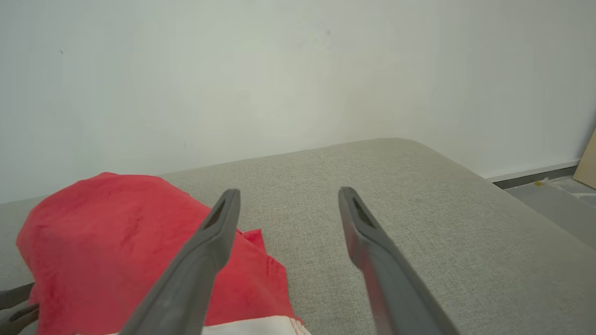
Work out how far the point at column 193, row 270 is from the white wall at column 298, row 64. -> 58.0 centimeters or so.
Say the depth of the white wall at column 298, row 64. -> Roughly 58.2 centimeters from the viewpoint.
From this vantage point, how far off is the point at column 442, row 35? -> The camera is 60.8 centimeters from the point at column 442, row 35.
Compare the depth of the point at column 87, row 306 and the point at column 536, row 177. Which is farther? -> I think the point at column 536, row 177.
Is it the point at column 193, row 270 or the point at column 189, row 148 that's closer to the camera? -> The point at column 193, row 270 is in front.
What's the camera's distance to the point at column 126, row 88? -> 54.1 centimeters or so.
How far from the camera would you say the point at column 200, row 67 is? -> I'd estimate 55.0 centimeters.
